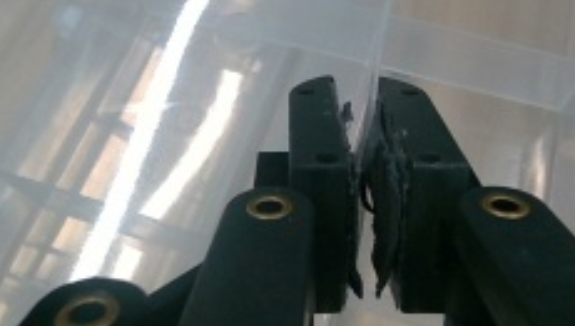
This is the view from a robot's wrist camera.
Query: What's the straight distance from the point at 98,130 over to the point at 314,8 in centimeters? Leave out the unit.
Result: 16.0
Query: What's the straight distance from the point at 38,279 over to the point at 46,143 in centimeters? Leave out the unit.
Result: 8.3
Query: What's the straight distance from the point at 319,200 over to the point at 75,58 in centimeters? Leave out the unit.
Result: 31.6
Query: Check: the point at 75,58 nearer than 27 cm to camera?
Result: no
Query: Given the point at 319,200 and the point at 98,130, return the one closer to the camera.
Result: point at 319,200
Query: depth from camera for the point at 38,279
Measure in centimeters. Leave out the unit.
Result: 29.9
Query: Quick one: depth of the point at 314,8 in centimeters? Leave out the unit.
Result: 36.0
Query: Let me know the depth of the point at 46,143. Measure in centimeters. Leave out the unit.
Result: 33.3
